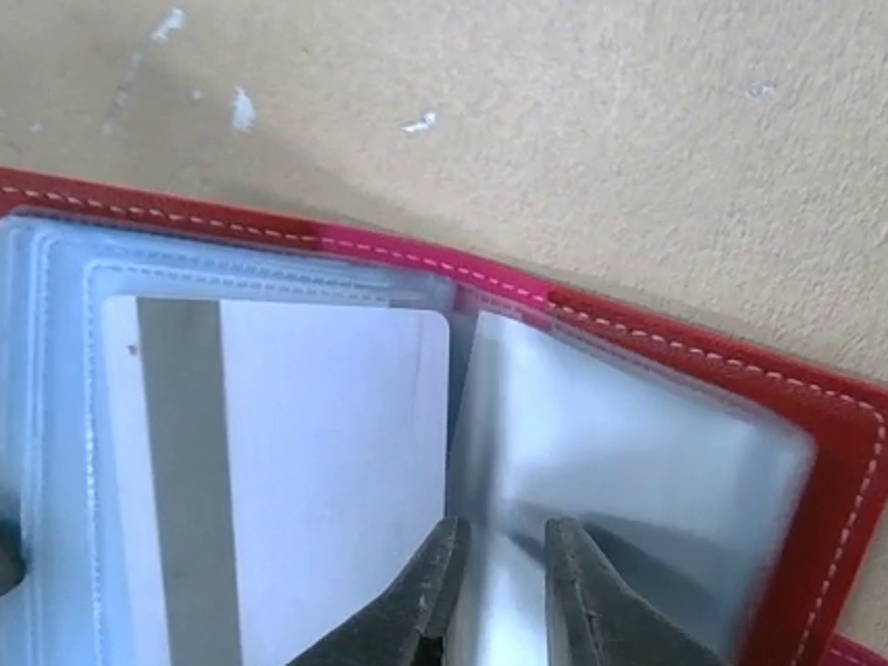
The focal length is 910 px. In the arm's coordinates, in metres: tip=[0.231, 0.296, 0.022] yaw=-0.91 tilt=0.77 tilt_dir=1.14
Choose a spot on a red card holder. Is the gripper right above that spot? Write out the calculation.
Red card holder: pixel (857, 419)
Going straight down, the gripper lands at: (526, 521)
Gap right in the picture ≈ 0.052 m
Gap up in the picture ≈ 0.023 m
Picture right, in the arm's axes = (cos(yaw), sin(yaw)) = (cos(-0.91), sin(-0.91)) = (0.614, -0.790)
Picture up, in the arm's axes = (-sin(yaw), cos(yaw)) = (0.790, 0.614)
Move = gap right * picture right + gap up * picture up = 0.052 * (0.614, -0.790) + 0.023 * (0.790, 0.614) = (0.050, -0.027) m
Target = tip + move = (0.231, 0.296) + (0.050, -0.027) = (0.281, 0.269) m
Distance to move = sqrt(0.050^2 + (-0.027)^2) = 0.057 m
Lined up (within 0.02 m)? 0.057 >= 0.02, so no
